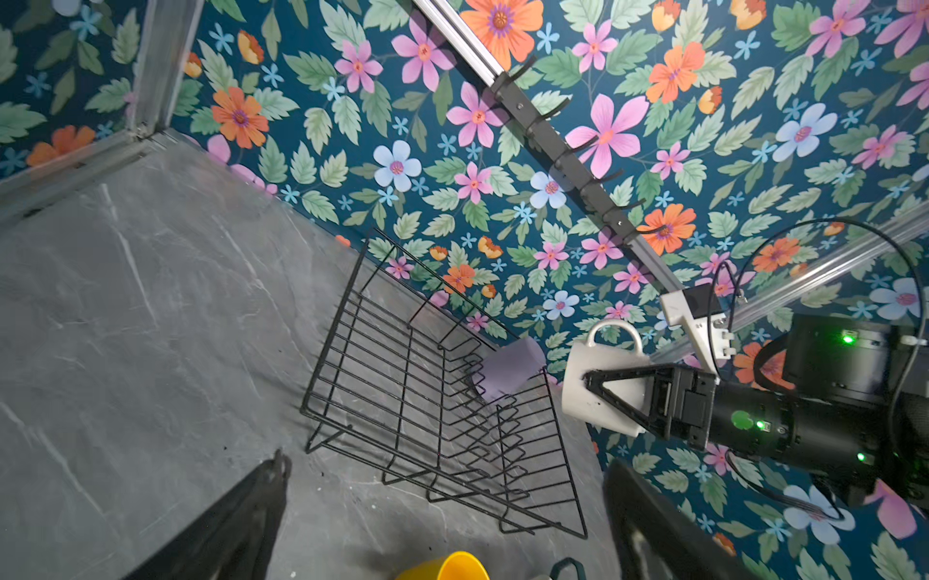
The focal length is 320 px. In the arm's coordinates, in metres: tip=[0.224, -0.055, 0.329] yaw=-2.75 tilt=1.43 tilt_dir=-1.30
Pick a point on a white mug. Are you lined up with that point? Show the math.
White mug: at (598, 352)
Where the gripper would land if lowered straight down: below the image
Gap right in the image ~ 0.228 m
Gap up in the image ~ 0.193 m
Image right, in the arm's axes = (cos(yaw), sin(yaw)) = (cos(-2.75), sin(-2.75)) = (-0.924, -0.382)
Image up, in the arm's axes = (-sin(yaw), cos(yaw)) = (0.382, -0.924)
Move = gap right * image right + gap up * image up = 0.228 * (-0.924, -0.382) + 0.193 * (0.382, -0.924) = (-0.137, -0.265) m
Target = tip + move = (0.224, -0.055) + (-0.137, -0.265) = (0.087, -0.320) m
Length of the move = sqrt((-0.137)**2 + (-0.265)**2) = 0.298 m
Lined up (within 0.02 m)? 0.298 >= 0.02, so no
